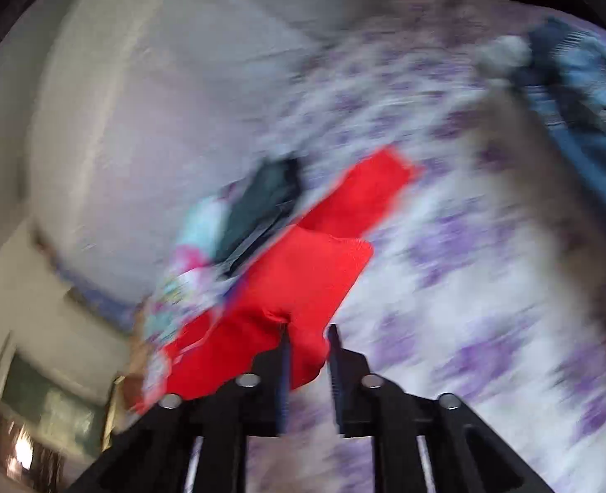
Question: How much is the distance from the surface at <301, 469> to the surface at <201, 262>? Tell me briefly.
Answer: Straight line: 60.5 centimetres.

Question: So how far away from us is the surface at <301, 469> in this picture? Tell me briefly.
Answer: 14.2 centimetres or so.

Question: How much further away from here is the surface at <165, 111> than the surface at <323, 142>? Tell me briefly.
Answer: by 13.5 centimetres

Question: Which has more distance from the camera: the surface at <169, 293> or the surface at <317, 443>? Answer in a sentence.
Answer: The farther one is the surface at <169, 293>.

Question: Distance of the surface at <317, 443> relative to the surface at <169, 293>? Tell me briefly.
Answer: roughly 55.2 centimetres

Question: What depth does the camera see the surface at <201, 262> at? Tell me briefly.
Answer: Maybe 66.4 centimetres.

